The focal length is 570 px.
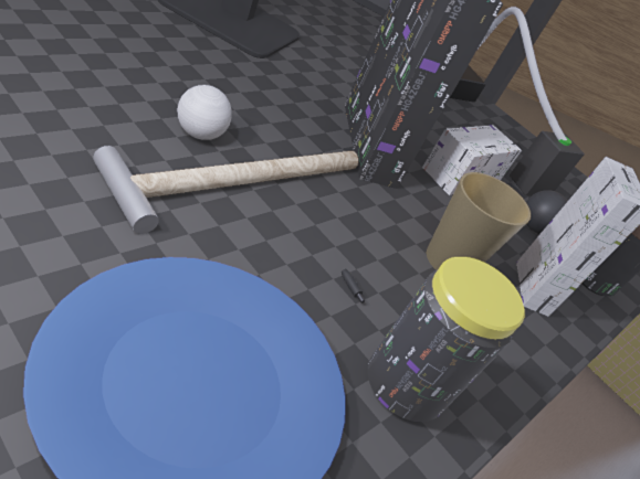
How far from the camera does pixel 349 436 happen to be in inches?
19.55

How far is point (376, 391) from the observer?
53.0 centimetres

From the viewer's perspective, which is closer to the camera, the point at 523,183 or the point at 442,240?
the point at 442,240

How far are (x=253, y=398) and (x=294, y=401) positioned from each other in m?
0.036

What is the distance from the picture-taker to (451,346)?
0.456 m

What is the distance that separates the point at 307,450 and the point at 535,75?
67.7cm

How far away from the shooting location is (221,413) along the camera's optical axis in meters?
0.464

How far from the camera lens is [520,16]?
0.895 metres

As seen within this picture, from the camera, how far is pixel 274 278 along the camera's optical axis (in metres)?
0.601

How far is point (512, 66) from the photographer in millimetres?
2651

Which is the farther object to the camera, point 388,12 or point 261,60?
point 261,60

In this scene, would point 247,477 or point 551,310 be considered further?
point 551,310

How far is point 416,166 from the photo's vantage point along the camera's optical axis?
882mm

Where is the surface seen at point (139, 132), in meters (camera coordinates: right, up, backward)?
(-0.220, 0.130, -0.696)

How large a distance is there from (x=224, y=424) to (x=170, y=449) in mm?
48

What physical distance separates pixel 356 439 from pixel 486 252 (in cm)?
28.9

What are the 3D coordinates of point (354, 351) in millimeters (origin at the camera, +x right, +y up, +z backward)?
(34, -112, -568)
